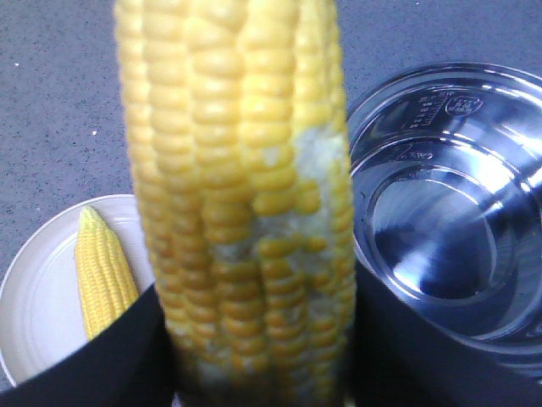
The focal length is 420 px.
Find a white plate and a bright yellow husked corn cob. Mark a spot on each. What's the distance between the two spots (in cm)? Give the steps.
White plate: pixel (42, 330), depth ≈ 38.1 cm
Bright yellow husked corn cob: pixel (234, 95), depth ≈ 7.3 cm
Offset across the image ≈ 24.0 cm
Depth offset = 38.1 − 7.3 = 30.8 cm
Total distance = √(offset across the image² + depth offset²) = √(24.0² + 30.8²) = 39.0 cm
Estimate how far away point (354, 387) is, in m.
0.101
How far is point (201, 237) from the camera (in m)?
0.081
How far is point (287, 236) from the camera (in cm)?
8.1
